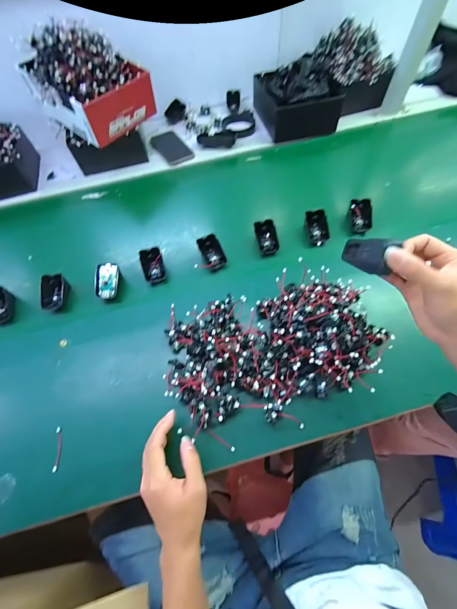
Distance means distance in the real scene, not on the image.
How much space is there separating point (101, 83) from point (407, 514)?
165.3cm

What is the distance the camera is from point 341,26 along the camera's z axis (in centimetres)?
72.3

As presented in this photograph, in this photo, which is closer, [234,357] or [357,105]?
[234,357]

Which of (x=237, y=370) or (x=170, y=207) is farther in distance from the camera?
(x=170, y=207)

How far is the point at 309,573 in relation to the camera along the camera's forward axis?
1.283ft

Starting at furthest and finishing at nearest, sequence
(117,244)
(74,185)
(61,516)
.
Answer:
(117,244) > (74,185) > (61,516)

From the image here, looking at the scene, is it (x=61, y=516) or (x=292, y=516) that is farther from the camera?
(x=292, y=516)

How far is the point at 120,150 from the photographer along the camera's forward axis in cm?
66.6

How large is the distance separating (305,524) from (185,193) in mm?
901

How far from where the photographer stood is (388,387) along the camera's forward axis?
0.396 m

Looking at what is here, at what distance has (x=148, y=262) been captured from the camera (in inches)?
20.60

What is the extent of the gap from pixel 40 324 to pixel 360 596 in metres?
0.657

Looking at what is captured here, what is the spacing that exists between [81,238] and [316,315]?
2.391ft

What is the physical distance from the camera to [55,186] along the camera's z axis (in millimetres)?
707

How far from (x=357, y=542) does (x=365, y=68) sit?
1.056 metres

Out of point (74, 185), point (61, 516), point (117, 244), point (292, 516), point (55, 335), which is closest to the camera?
point (61, 516)

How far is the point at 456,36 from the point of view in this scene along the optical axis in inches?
31.82

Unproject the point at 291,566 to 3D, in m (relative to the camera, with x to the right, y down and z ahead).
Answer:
(0.098, 0.404, 0.402)

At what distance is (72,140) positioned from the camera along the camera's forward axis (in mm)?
632

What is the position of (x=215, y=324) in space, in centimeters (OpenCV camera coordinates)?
(-2.1, 3.3, 44.1)

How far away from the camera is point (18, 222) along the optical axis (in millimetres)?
718

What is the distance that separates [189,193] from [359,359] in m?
0.742

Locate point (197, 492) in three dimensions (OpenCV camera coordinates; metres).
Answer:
(-0.038, 0.228, 0.316)
